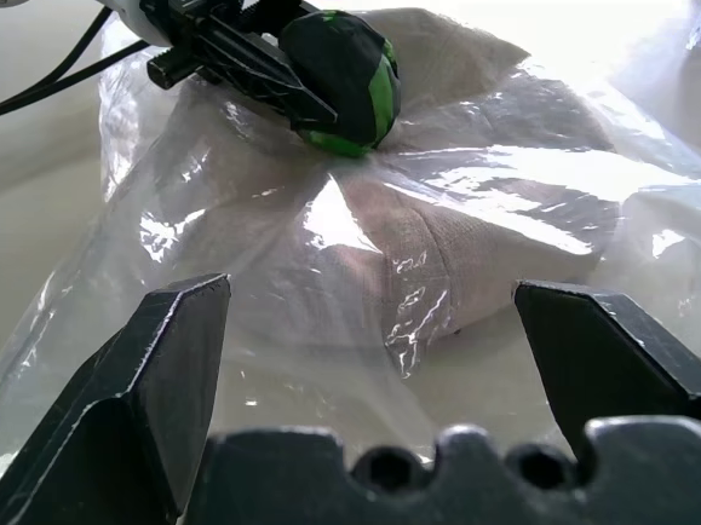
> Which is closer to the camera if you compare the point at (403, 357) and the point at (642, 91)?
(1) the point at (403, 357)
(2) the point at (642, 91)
1
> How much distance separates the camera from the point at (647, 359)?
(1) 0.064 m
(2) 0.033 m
1
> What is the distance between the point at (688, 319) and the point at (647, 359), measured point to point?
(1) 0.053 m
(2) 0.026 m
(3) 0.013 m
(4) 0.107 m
4
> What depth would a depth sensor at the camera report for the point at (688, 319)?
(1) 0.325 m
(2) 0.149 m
2
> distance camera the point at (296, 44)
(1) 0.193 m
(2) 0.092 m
1
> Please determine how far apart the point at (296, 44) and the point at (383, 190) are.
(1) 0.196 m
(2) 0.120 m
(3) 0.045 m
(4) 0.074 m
4
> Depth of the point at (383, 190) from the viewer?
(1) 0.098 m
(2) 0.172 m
2
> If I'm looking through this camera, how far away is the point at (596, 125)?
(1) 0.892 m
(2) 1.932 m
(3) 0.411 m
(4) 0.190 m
4
